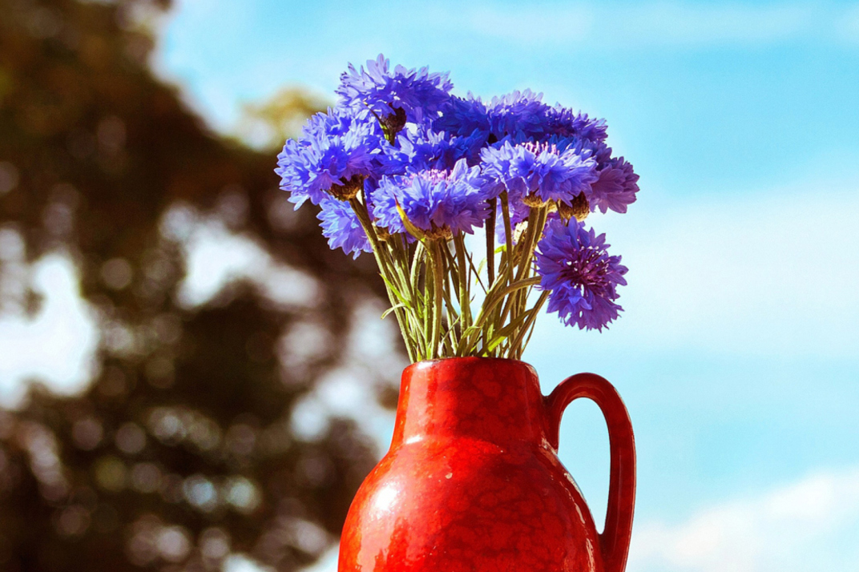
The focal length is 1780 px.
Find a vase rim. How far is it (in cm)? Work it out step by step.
Location: (466, 363)
Endpoints: (401, 370), (530, 363)
Size in pixels = sqrt((530 - 401)^2 + (370 - 363)^2) = 129 px
True size: about 5.4 cm
Depth = focal length * true size / size in pixels = 1780 * 5.4 / 129 = 74.5 cm
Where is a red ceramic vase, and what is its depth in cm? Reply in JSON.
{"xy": [481, 552], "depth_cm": 71.3}
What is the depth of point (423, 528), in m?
0.719
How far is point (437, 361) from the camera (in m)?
0.756
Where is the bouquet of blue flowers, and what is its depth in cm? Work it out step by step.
Location: (461, 201)
Endpoints: (308, 122), (616, 288)
Size in pixels = sqrt((616 - 308)^2 + (288 - 122)^2) = 350 px
True size: about 14.9 cm
Depth = focal length * true size / size in pixels = 1780 * 14.9 / 350 = 75.8 cm
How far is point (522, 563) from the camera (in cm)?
71.5
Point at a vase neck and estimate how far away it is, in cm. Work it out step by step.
Location: (469, 400)
Endpoints: (397, 402), (542, 400)
Size in pixels = sqrt((542 - 397)^2 + (402 - 400)^2) = 145 px
True size: about 6.1 cm
Depth = focal length * true size / size in pixels = 1780 * 6.1 / 145 = 74.9 cm
